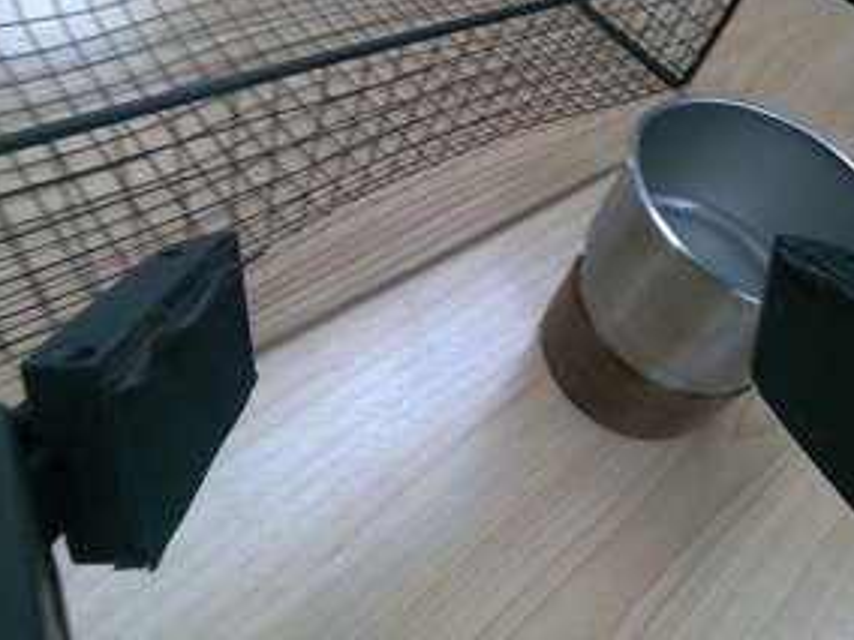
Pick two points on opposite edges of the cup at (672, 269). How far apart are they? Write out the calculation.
Real size ≈ 11.0 cm
Opposite edges: (547, 364), (835, 147)
Apparent size = √((835 − 547)² + (364 − 147)²) = 361 px
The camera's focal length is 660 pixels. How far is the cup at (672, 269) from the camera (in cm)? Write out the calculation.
Distance = focal length × real size ÷ apparent size = 660 × 11.0 ÷ 361 = 20.1 cm
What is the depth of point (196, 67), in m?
0.27
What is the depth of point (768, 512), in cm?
21.2
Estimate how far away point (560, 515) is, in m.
0.20
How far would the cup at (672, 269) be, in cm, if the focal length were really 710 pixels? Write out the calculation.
Distance = focal length × real size ÷ apparent size = 710 × 11.0 ÷ 361 = 21.6 cm
